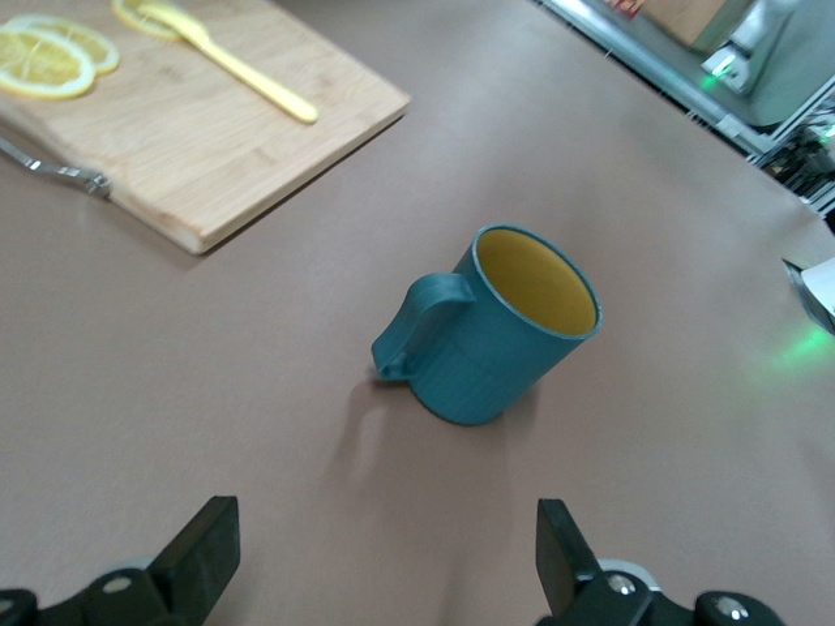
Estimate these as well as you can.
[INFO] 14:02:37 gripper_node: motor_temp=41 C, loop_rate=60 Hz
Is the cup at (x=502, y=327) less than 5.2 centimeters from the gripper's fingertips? Nope.
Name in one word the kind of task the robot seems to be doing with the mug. Grasping
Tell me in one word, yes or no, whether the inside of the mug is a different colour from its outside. Yes
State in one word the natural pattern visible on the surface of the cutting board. Woodgrain
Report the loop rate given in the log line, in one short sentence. The loop rate is 60 Hz.
